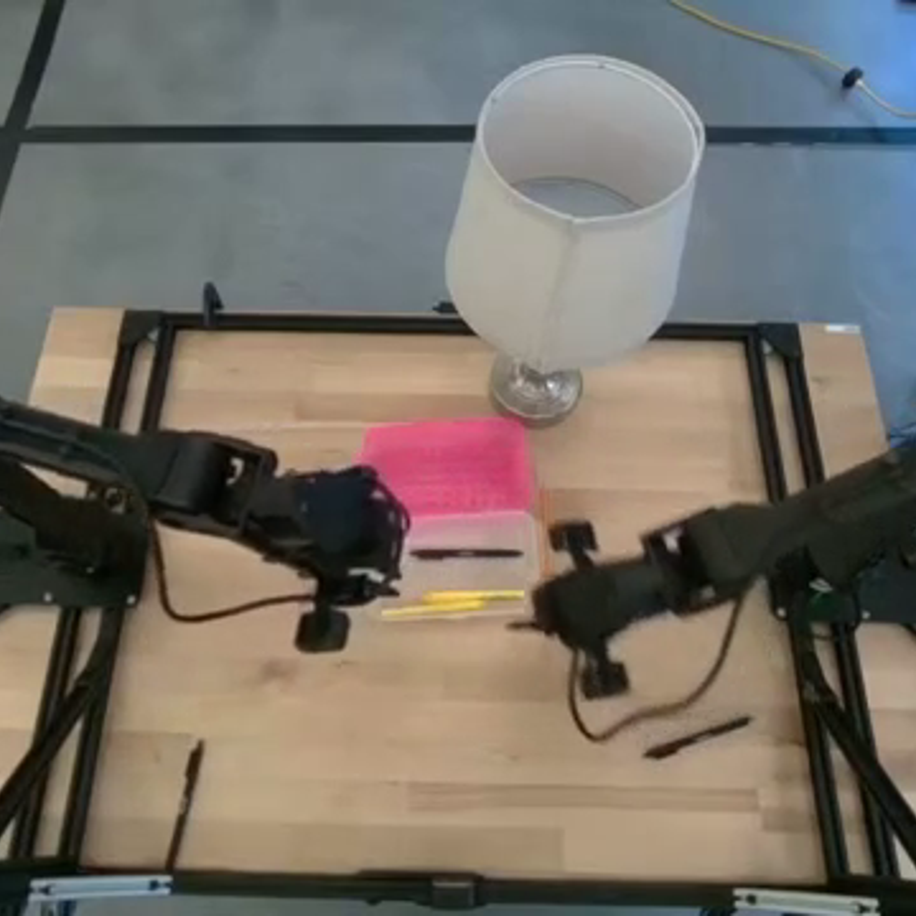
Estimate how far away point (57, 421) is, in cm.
65.0
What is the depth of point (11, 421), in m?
0.645
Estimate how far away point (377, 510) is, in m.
0.713
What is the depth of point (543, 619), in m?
0.778
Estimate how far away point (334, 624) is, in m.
0.712
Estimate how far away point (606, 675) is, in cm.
79.6
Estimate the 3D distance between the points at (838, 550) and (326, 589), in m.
0.564
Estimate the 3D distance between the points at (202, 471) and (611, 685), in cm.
44.2
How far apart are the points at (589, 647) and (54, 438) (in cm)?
52.8
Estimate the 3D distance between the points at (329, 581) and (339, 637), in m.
0.060
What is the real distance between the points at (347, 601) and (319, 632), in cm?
4.7
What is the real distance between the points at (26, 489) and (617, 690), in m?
0.623
